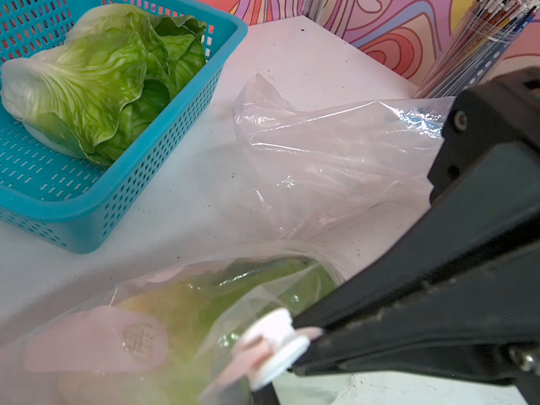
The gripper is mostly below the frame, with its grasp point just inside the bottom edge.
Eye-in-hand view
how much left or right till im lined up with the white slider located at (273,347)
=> 0.7 cm right
